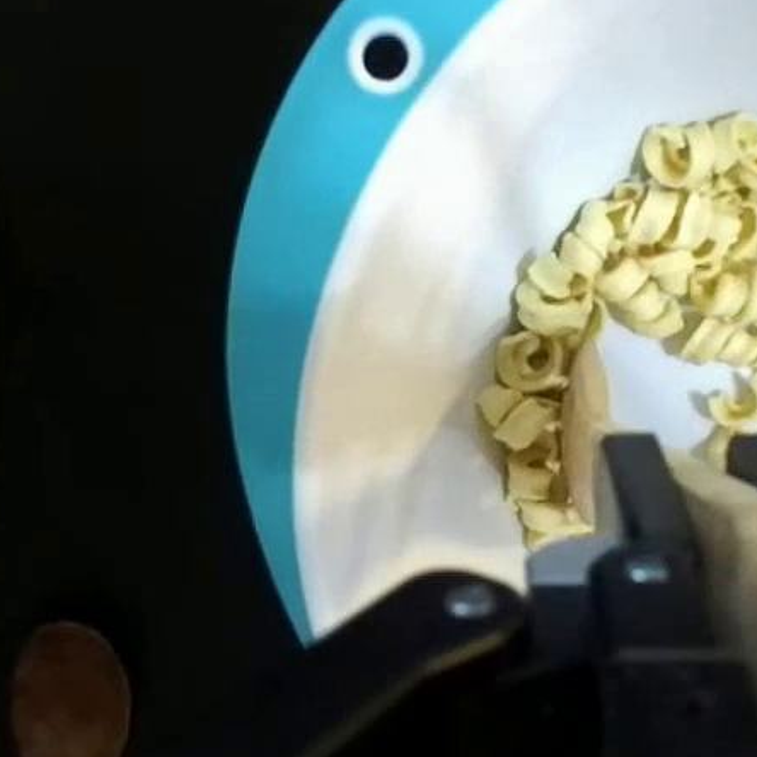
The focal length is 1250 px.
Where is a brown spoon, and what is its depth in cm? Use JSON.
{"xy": [69, 715], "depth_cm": 43.8}
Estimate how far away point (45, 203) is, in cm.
41.1
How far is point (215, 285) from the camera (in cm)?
41.9
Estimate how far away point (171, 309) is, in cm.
42.0
